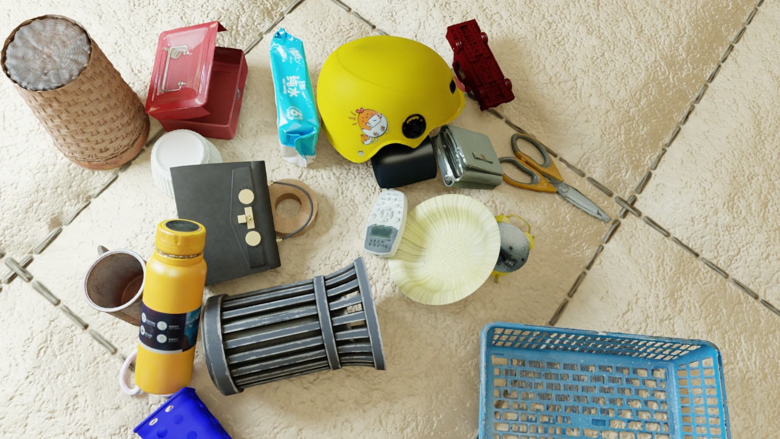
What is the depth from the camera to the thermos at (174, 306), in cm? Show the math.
Edges: (183, 218), (158, 394)
Real size across the line of sight ≈ 24.0 cm
Size in pixels = √((183 - 158)² + (394 - 218)²) = 178 px
Focal length ≈ 560 px
Distance from the camera = focal length · real size / size in pixels = 560 · 24.0 / 178 = 75.5 cm
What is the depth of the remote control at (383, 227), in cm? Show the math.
Edges: (394, 189), (377, 256)
Real size across the line of sight ≈ 11.2 cm
Size in pixels = √((394 - 377)² + (256 - 189)²) = 69 px
Distance from the camera = focal length · real size / size in pixels = 560 · 11.2 / 69 = 90.9 cm
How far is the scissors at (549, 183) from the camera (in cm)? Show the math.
Edges: (501, 162), (609, 216)
Real size across the line of sight ≈ 21.1 cm
Size in pixels = √((609 - 501)² + (216 - 162)²) = 121 px
Distance from the camera = focal length · real size / size in pixels = 560 · 21.1 / 121 = 97.7 cm
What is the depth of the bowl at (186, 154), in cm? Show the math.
Edges: (154, 184), (212, 142)
Real size across the line of sight ≈ 11.4 cm
Size in pixels = √((212 - 154)² + (184 - 142)²) = 72 px
Distance from the camera = focal length · real size / size in pixels = 560 · 11.4 / 72 = 88.7 cm
